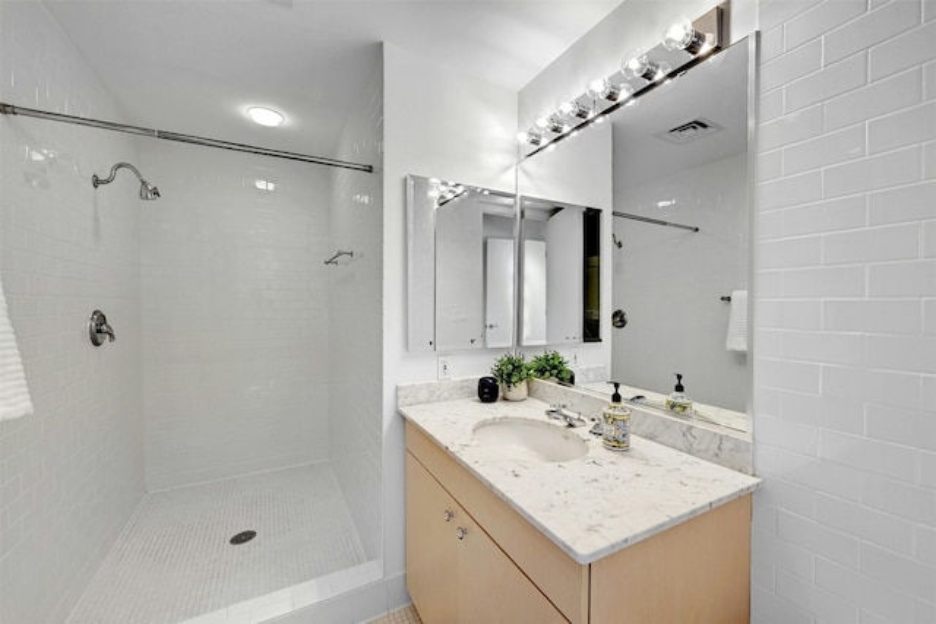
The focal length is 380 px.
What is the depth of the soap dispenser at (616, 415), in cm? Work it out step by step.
Opposite edges: (616, 381), (615, 450)
True span ≈ 22.1 cm
Span in the image = √((616 − 615)² + (450 − 381)²) = 69 px
Distance from the camera = focal length × true span / span in the image = 380 × 22.1 / 69 = 121.7 cm
